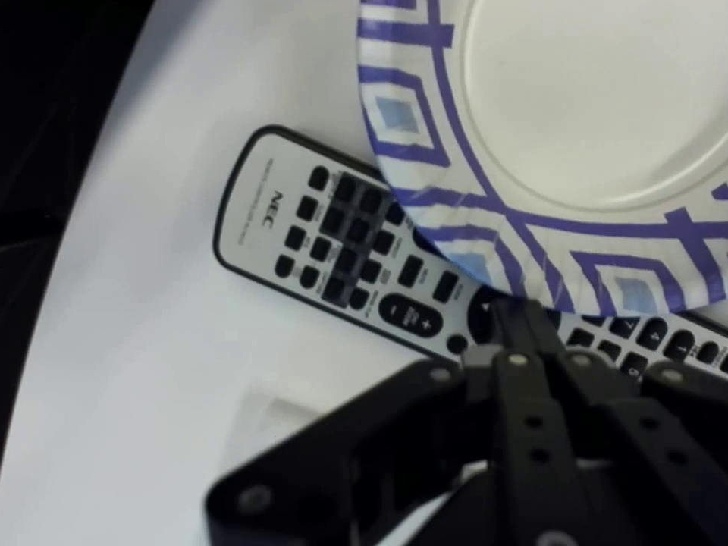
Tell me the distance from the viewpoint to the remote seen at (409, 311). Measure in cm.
18.1 cm
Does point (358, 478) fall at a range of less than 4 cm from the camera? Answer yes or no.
No
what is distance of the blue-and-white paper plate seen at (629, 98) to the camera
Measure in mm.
171 mm
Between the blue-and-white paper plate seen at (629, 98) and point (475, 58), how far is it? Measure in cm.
5.1 cm
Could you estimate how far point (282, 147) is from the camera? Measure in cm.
17.4 cm
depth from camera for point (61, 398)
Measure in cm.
23.2 cm
